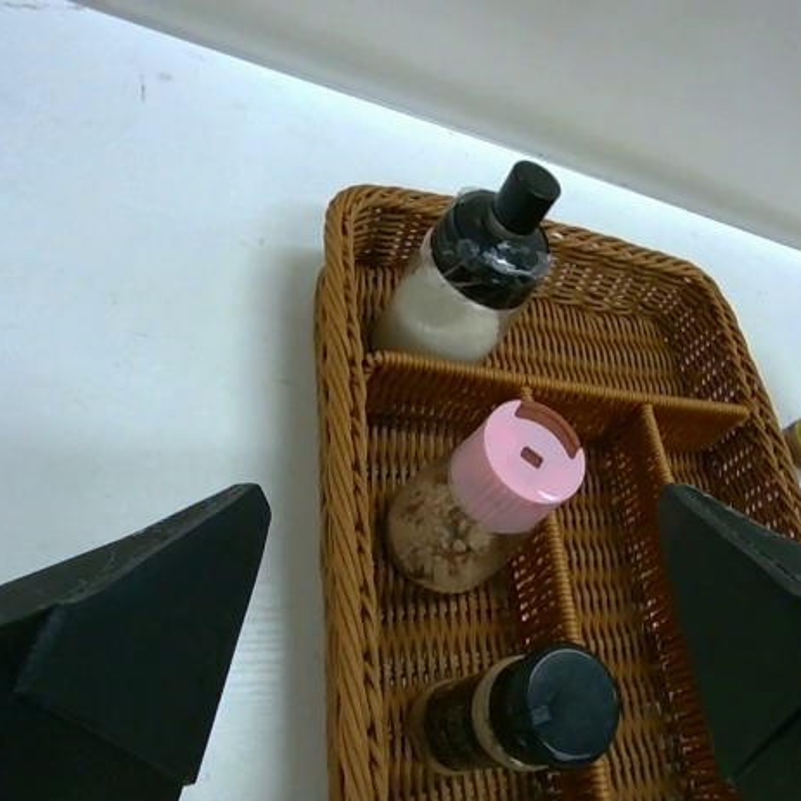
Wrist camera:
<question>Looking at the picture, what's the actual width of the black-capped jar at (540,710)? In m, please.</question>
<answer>My estimate is 0.038 m.</answer>
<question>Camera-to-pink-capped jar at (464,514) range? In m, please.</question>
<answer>0.284 m, roughly.</answer>
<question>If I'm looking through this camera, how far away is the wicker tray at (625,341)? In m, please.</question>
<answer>0.494 m, roughly.</answer>
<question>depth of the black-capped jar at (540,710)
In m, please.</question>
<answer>Close to 0.218 m.</answer>
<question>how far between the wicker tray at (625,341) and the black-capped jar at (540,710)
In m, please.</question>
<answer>I'd say 0.327 m.</answer>
